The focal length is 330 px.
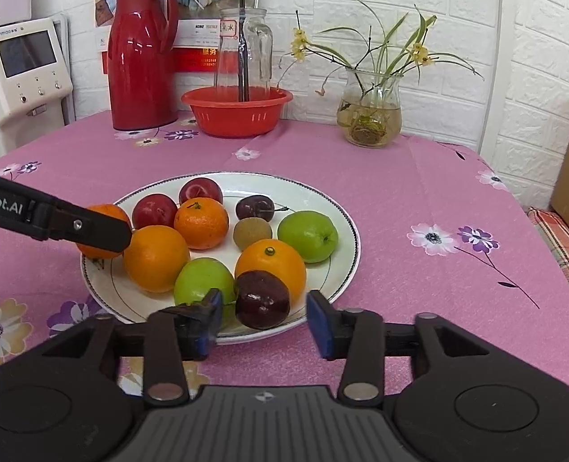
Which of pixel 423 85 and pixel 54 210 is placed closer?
pixel 54 210

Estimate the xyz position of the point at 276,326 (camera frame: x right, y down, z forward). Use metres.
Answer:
(-0.003, 0.044, 0.149)

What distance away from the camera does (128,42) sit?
0.483 metres

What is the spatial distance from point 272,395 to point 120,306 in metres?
0.156

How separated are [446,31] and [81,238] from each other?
611mm

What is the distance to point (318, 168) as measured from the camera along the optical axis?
0.418 meters

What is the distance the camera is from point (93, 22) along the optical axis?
22.38 inches

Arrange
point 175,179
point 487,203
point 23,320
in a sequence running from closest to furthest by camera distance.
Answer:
point 23,320 < point 175,179 < point 487,203

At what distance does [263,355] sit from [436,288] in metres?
0.141

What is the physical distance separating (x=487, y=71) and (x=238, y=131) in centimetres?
46.5

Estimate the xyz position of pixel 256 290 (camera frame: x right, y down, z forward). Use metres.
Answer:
(-0.012, 0.026, 0.147)

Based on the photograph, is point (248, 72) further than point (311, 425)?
Yes

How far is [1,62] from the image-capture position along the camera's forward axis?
444mm

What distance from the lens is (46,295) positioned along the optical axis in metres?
0.205

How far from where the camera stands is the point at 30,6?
19.55 inches

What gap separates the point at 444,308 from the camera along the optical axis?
0.218m

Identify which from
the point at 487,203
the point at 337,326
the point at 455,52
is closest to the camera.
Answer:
the point at 337,326

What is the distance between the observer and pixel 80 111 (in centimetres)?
71.1

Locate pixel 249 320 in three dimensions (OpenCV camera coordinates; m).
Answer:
(-0.016, 0.041, 0.149)

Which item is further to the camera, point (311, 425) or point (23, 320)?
point (23, 320)

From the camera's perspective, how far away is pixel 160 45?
0.500 m

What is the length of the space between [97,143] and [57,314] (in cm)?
40.1

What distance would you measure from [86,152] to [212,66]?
0.968 feet
